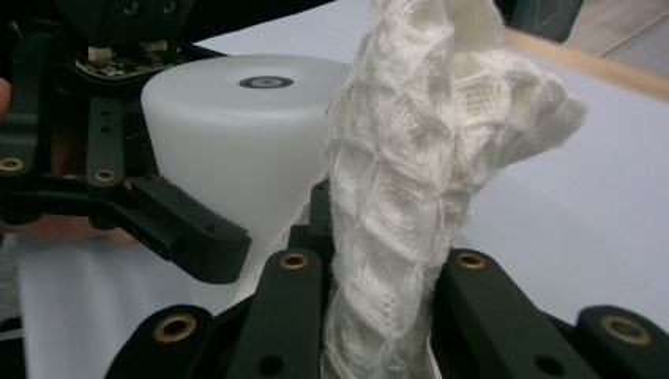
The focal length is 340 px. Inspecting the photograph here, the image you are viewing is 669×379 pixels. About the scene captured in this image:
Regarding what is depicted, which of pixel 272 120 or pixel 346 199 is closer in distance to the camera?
pixel 346 199

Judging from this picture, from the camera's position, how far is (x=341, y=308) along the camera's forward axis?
70 mm

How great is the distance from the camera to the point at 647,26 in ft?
6.23

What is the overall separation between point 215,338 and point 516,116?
0.07m

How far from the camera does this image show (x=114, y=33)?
158 millimetres

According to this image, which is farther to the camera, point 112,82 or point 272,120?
point 112,82

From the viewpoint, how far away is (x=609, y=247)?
8.35 inches

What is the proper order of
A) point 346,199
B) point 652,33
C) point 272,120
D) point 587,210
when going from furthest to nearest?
point 652,33, point 587,210, point 272,120, point 346,199

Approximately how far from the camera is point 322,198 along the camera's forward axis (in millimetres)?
100

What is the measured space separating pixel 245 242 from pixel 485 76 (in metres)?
0.10

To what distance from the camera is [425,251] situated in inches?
2.60

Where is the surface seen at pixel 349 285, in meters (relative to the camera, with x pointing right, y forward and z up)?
(0.003, 0.068, -0.019)

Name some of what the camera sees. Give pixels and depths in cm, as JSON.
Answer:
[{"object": "cup", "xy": [239, 133], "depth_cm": 11.9}]

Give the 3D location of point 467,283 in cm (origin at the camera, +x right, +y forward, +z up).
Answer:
(2.6, 6.7, -1.8)

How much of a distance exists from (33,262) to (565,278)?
0.34 m

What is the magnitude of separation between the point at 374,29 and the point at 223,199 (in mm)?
87

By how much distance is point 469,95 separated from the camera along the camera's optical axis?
70 mm

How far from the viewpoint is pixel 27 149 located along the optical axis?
124 mm
